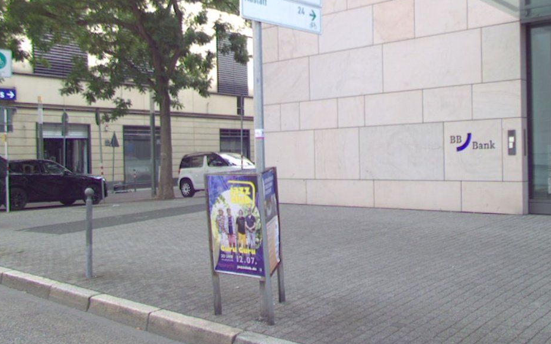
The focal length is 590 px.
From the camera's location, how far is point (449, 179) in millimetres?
11228

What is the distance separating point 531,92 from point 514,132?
2.52ft

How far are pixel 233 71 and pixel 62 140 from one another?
13.4 metres

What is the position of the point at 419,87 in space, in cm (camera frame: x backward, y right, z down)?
(-1160, 287, -162)

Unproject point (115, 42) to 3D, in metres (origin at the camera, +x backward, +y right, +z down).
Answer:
(-18.72, -5.00, -3.96)

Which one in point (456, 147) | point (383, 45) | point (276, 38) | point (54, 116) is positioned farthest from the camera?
point (54, 116)

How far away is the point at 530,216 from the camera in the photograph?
398 inches

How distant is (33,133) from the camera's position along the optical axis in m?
28.6

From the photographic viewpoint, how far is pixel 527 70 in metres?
10.3

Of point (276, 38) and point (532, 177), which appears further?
point (276, 38)

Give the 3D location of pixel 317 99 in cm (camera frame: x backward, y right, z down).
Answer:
(-1330, 97, -160)

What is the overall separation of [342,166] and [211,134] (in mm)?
25637

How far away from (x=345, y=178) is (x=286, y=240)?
7.51 metres

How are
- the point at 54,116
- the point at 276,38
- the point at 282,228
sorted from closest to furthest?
the point at 282,228
the point at 276,38
the point at 54,116

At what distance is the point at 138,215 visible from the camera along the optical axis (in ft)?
44.8

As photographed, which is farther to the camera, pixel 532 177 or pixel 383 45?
pixel 383 45

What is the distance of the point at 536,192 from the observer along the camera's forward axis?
10.5 m

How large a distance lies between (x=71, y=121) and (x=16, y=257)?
22644 millimetres

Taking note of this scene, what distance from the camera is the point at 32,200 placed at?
20.4m

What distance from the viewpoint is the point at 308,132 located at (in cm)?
1356

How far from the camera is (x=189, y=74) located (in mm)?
22975

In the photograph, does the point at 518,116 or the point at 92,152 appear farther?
the point at 92,152

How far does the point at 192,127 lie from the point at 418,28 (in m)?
26.2
